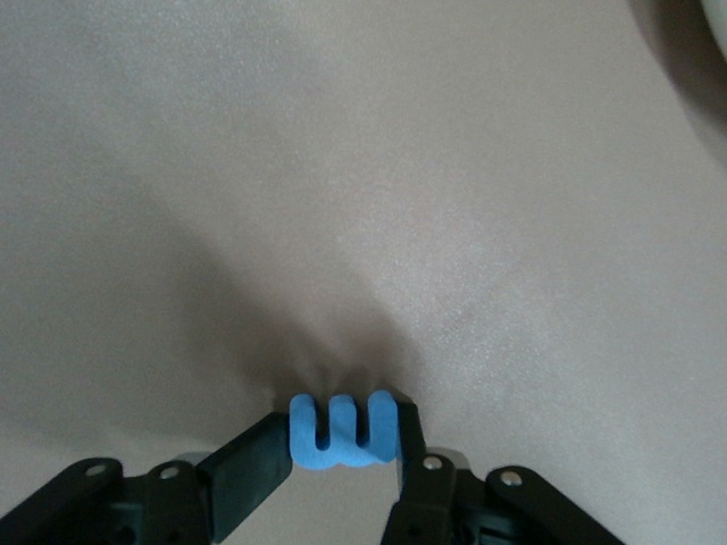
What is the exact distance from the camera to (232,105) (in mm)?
126

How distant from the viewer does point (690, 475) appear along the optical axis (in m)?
0.176

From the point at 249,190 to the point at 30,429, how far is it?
0.101 metres

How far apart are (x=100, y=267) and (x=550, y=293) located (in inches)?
5.67

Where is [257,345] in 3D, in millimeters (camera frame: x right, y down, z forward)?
(-35, 22, 140)

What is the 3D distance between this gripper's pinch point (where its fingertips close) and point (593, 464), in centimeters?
9.8

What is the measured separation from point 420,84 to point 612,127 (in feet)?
0.217

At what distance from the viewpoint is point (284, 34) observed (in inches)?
4.88

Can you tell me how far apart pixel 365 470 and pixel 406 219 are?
3.49 inches

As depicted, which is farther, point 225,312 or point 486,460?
point 486,460

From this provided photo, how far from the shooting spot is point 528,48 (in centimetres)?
13.4

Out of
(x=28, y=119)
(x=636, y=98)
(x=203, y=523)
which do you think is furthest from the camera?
(x=636, y=98)

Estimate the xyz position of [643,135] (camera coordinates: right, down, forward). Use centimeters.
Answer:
(9.2, -4.7, 14.5)

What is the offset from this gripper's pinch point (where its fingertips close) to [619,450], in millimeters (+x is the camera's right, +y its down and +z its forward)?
(108, 5, 5)

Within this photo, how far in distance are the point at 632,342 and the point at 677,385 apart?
0.029 metres

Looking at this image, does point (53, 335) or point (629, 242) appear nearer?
point (53, 335)

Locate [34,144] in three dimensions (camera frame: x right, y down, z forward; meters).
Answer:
(-0.092, -0.037, 0.120)

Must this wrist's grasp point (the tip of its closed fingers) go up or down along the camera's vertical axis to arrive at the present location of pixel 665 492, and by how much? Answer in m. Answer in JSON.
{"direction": "down", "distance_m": 0.025}

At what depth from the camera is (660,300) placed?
6.25 inches

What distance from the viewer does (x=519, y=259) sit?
5.81 inches

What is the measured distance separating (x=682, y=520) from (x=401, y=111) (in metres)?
0.198

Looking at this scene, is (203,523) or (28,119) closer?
(203,523)

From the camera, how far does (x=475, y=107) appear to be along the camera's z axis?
136mm

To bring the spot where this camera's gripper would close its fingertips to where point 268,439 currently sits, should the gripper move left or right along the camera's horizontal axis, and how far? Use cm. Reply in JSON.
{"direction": "left", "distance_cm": 2.0}

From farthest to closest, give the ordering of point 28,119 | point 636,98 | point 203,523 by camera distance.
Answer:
point 636,98 → point 28,119 → point 203,523

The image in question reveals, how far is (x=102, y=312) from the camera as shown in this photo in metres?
0.131

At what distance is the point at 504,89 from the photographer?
136 millimetres
